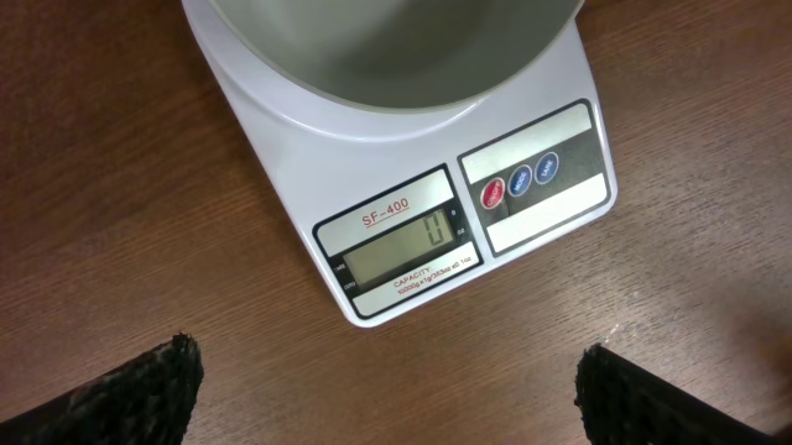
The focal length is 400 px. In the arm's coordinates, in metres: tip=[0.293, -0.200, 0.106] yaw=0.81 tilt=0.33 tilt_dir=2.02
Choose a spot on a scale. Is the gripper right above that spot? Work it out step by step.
Scale: at (427, 193)
Spot straight below the gripper: (370, 262)
Gap right in the picture ~ 0.026 m
Gap up in the picture ~ 0.033 m
Picture right, in the arm's axes = (cos(yaw), sin(yaw)) = (cos(0.81), sin(0.81)) = (0.689, 0.724)
Picture up, in the arm's axes = (-sin(yaw), cos(yaw)) = (-0.724, 0.689)
Move = gap right * picture right + gap up * picture up = 0.026 * (0.689, 0.724) + 0.033 * (-0.724, 0.689) = (-0.006, 0.042) m
New position = tip + move = (0.293, -0.200) + (-0.006, 0.042) = (0.287, -0.158) m
Distance to move = sqrt((-0.006)**2 + 0.042**2) = 0.042 m
Lined up (within 0.02 m)? 0.042 >= 0.02, so no
